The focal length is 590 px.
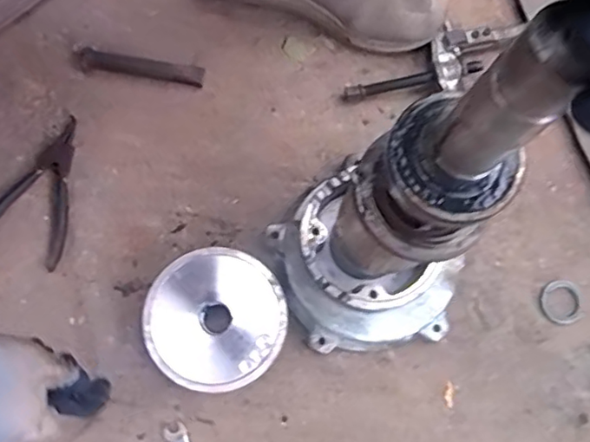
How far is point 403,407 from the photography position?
0.632 meters

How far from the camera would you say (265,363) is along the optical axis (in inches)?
22.97

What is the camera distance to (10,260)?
2.119 feet

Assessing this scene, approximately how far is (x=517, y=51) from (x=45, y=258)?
57.7 cm

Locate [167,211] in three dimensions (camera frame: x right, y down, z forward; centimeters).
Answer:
(-14.3, -1.1, 66.0)

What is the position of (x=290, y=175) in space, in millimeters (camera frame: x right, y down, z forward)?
(-5, -53, 673)

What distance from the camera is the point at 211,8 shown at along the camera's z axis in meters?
0.709

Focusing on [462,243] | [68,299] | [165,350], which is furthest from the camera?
[68,299]

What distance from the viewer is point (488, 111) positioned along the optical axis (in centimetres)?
22.3

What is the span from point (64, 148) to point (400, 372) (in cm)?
45.0

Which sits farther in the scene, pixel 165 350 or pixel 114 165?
pixel 114 165

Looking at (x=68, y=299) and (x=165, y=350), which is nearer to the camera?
(x=165, y=350)

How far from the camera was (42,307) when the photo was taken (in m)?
0.639

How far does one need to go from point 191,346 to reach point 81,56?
364 mm

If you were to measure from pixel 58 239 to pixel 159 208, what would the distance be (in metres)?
0.114

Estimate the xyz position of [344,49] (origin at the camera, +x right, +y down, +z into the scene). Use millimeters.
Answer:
(60, -207, 703)

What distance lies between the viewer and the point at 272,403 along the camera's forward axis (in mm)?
628

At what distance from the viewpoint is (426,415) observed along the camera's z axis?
630 mm

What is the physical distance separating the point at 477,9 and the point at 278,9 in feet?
0.802

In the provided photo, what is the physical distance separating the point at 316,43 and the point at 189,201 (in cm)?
24.4

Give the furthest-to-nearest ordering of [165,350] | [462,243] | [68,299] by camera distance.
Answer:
[68,299], [165,350], [462,243]

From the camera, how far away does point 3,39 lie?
2.272 feet

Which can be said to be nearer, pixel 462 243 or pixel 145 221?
pixel 462 243
